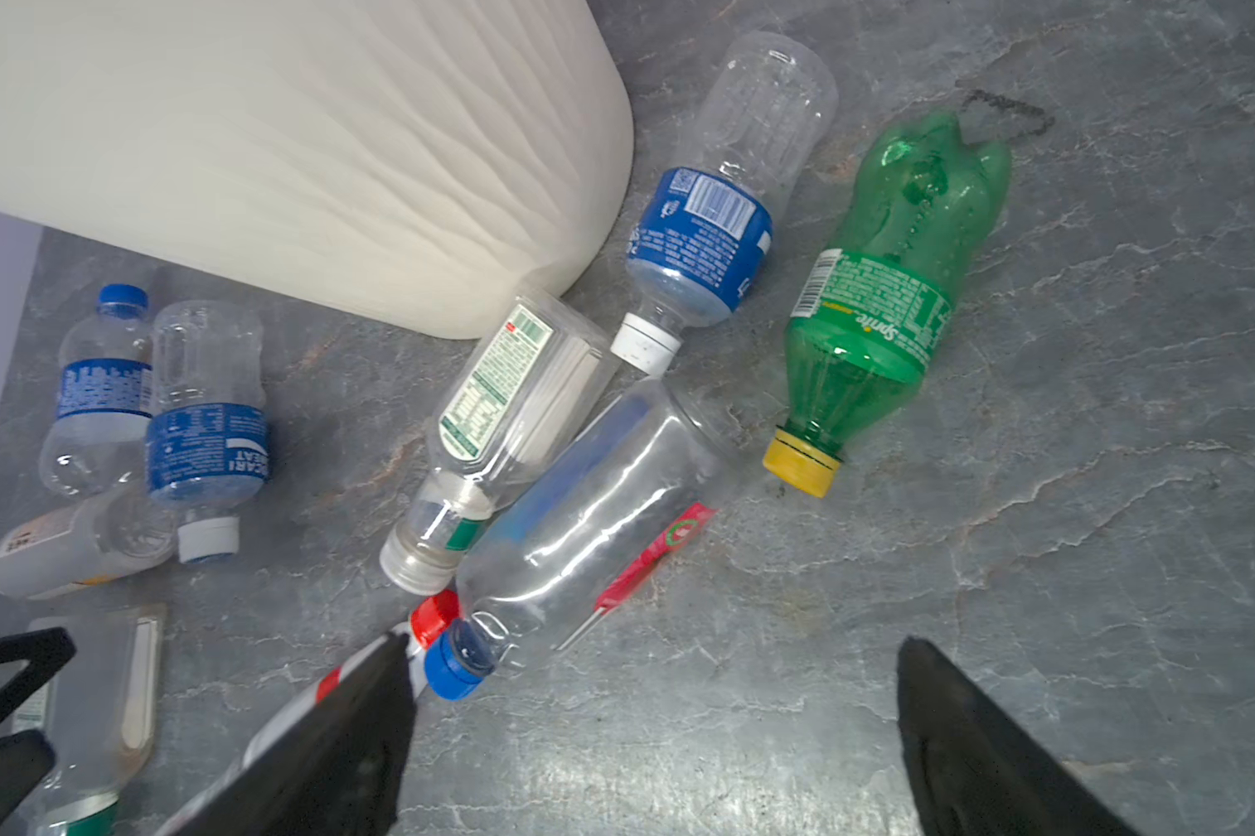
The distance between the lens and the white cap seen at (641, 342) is 27 cm.
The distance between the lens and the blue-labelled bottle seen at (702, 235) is 25 cm.
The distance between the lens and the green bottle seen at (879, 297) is 22 cm.
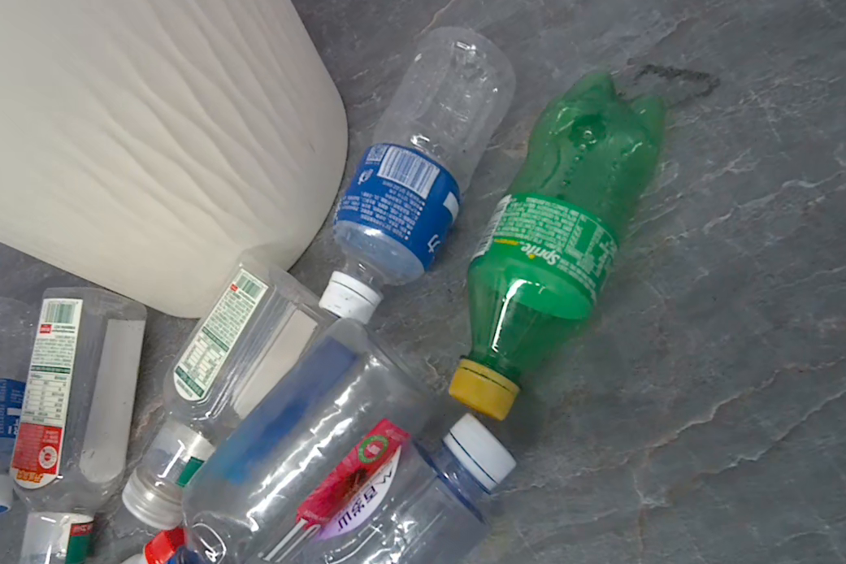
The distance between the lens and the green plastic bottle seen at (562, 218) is 24 cm.
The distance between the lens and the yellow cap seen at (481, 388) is 25 cm.
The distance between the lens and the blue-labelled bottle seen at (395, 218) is 29 cm.
